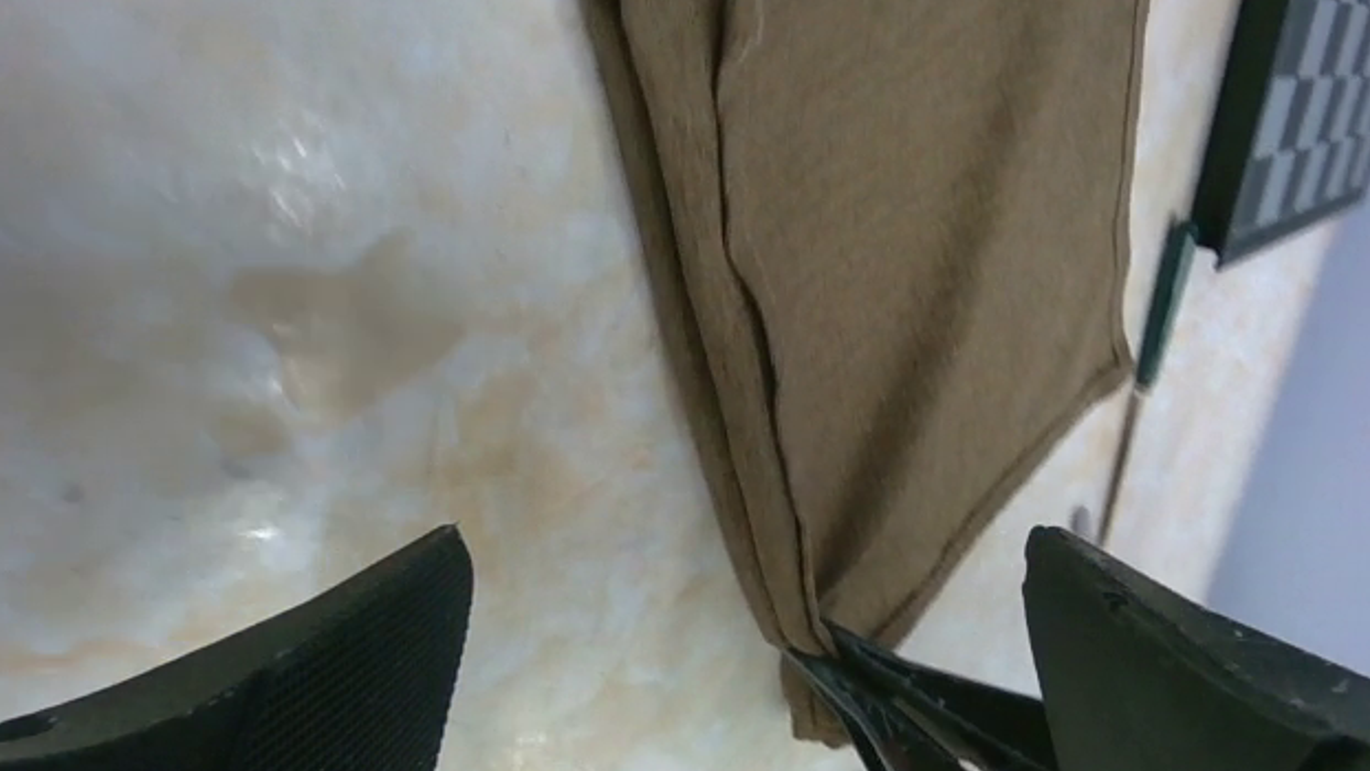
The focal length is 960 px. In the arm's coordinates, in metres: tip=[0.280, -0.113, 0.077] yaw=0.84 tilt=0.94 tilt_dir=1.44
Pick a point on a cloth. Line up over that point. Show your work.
Cloth: pixel (871, 53)
Where the gripper would land: (506, 445)
Gap right in the picture ~ 0.105 m
Gap up in the picture ~ 0.071 m
Picture right, in the arm's axes = (cos(yaw), sin(yaw)) = (cos(0.84), sin(0.84)) = (0.667, 0.745)
Picture up, in the arm's axes = (-sin(yaw), cos(yaw)) = (-0.745, 0.667)
Move = gap right * picture right + gap up * picture up = 0.105 * (0.667, 0.745) + 0.071 * (-0.745, 0.667) = (0.017, 0.126) m
Goal = tip + move = (0.280, -0.113) + (0.017, 0.126) = (0.297, 0.013) m
Length of the move = sqrt(0.017**2 + 0.126**2) = 0.127 m
Lined up already (within 0.02 m)? 0.127 >= 0.02, so no
